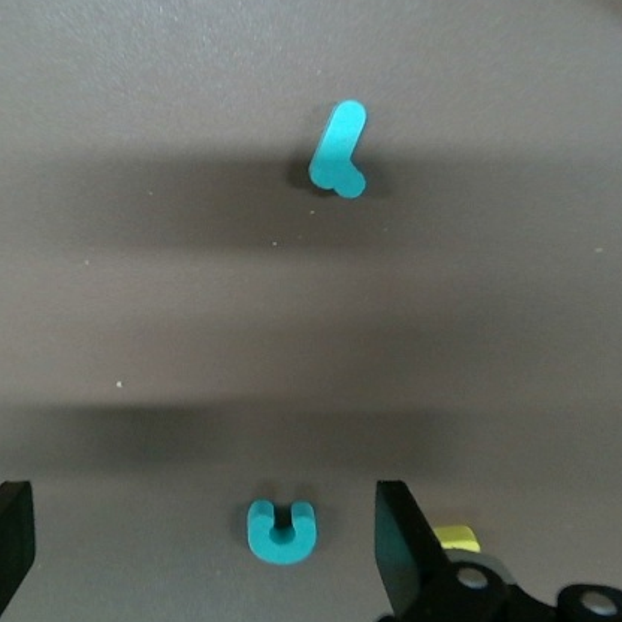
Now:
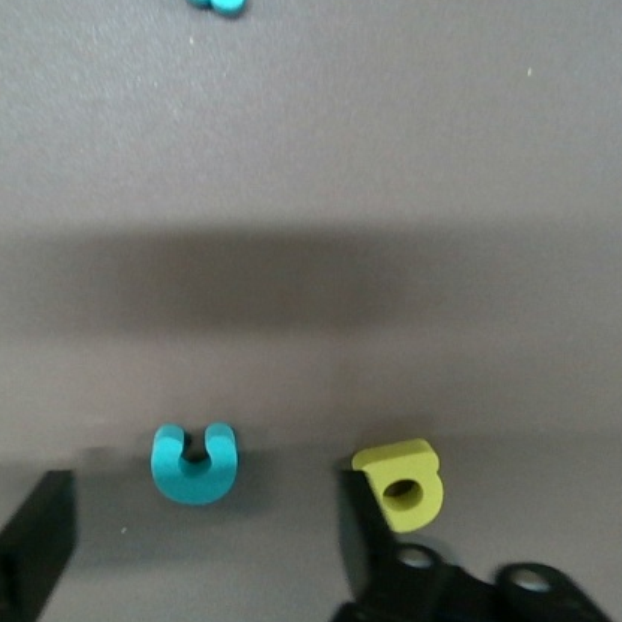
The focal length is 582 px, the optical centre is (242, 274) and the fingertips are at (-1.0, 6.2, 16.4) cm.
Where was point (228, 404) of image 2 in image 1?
[310, 489]
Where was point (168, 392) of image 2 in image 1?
[260, 474]
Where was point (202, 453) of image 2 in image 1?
[287, 523]
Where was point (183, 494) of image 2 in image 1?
[271, 554]
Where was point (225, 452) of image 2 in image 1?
[306, 526]
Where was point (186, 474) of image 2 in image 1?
[274, 538]
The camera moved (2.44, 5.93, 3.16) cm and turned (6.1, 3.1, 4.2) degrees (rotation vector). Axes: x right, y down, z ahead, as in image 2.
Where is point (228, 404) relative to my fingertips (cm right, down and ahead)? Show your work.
In image 1: (310, 489)
Lens distortion: small
Without the rotation = (310, 489) rotated by (-6.1, -3.1, -4.2) degrees = (299, 556)
Disparity in y = 556 - 404 = 152 px
Pixels from centre = 556 - 274 = 282 px
Depth = (focal length × move down - pixels from centre × move ahead) / disparity = (582 × 5.93 - 282 × 3.16) / 152 = (3451.26 - 891.12) / 152 = 2560.14 / 152 = 16.8 cm
Right of the camera = (x - centre x) × depth / focal length = (228 - 242) × 16.8 / 582 = -0.4 cm
Down from the camera = (y - centre y) × depth / focal length = (404 - 274) × 16.8 / 582 = 3.8 cm
From the fingertips = (right, down, depth) - fingertips = (-0.4, 3.8, 16.8) - (-1.0, 6.2, 16.4) = (0.6, -2.4, 0.4) cm
If I closed now, would that point be between the fingertips? no
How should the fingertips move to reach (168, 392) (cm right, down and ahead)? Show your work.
In image 1: (260, 474)
Lens distortion: small
Without the rotation = (260, 474) rotated by (-6.1, -3.1, -4.2) degrees = (246, 545)
Disparity in y = 545 - 392 = 153 px
Pixels from centre = 545 - 274 = 271 px
Depth = (focal length × move down - pixels from centre × move ahead) / disparity = (582 × 5.93 - 271 × 3.16) / 153 = (3451.26 - 856.36) / 153 = 2594.9 / 153 = 17.0 cm
Right of the camera = (x - centre x) × depth / focal length = (168 - 242) × 17.0 / 582 = -2.2 cm
Down from the camera = (y - centre y) × depth / focal length = (392 - 274) × 17.0 / 582 = 3.4 cm
From the fingertips = (right, down, depth) - fingertips = (-2.2, 3.4, 17.0) - (-1.0, 6.2, 16.4) = (-1.2, -2.8, 0.6) cm
If I closed now, would that point be between the fingertips? no
